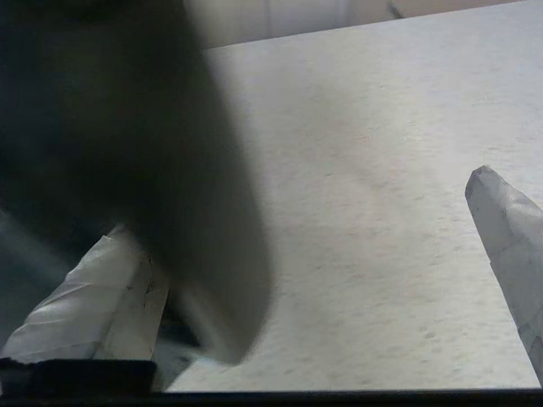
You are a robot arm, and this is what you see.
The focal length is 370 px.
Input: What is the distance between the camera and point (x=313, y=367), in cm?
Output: 19.8 centimetres
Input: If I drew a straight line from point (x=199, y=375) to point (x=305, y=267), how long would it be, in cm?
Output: 8.8 centimetres
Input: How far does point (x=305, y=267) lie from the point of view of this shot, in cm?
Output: 23.5 centimetres
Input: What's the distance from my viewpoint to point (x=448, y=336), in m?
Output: 0.200 metres
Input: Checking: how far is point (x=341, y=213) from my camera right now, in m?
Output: 0.258 metres
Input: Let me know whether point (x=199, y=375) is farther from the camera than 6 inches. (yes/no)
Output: yes
